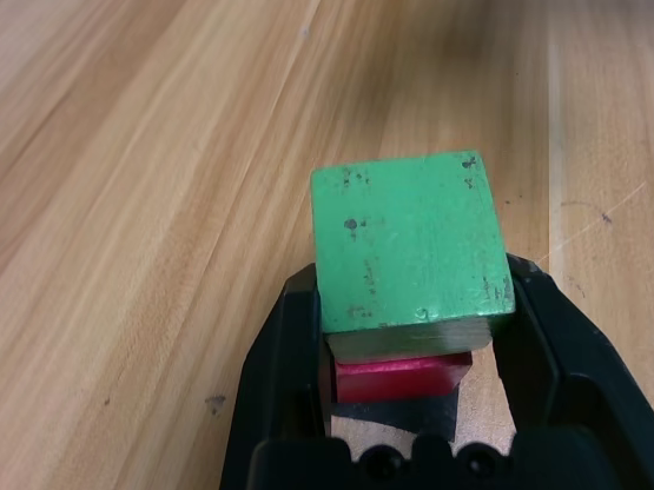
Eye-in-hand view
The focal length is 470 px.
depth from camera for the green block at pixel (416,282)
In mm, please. 102
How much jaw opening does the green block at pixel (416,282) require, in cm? 4.2
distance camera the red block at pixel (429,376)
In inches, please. 5.3
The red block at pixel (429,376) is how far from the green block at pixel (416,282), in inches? 1.8
